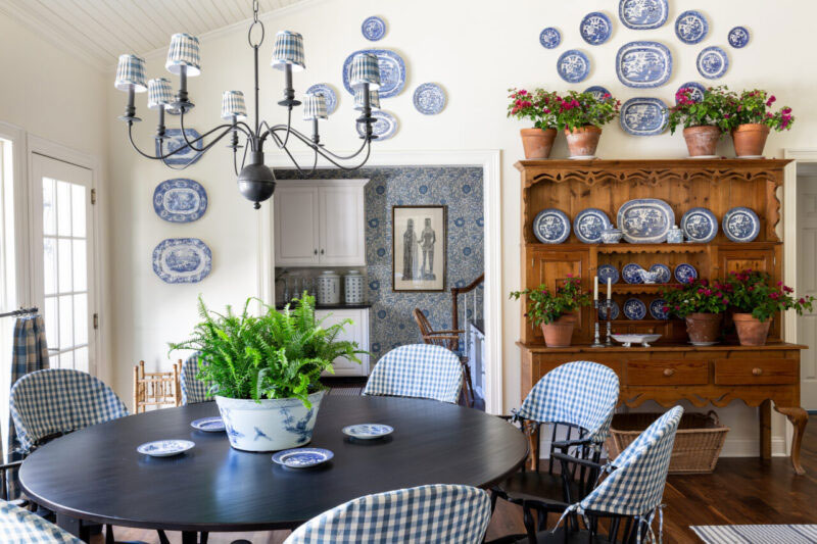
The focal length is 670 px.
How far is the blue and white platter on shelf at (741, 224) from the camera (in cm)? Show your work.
Edges: (721, 224), (760, 224)
Real span ~ 24.4 cm
Apparent span = 760 - 721 = 39 px
Depth = focal length * real span / apparent span = 670 * 24.4 / 39 = 419.2 cm
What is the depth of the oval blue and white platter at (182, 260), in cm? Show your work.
Edges: (151, 260), (212, 260)
Real span ~ 38.8 cm
Apparent span = 212 - 151 = 61 px
Depth = focal length * real span / apparent span = 670 * 38.8 / 61 = 426.2 cm
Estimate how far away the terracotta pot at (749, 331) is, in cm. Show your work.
Edges: (732, 319), (771, 319)
Real span ~ 22.9 cm
Apparent span = 771 - 732 = 39 px
Depth = focal length * real span / apparent span = 670 * 22.9 / 39 = 393.4 cm
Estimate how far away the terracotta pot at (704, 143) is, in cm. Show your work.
Edges: (682, 134), (721, 134)
Real span ~ 23.3 cm
Apparent span = 721 - 682 = 39 px
Depth = focal length * real span / apparent span = 670 * 23.3 / 39 = 400.3 cm
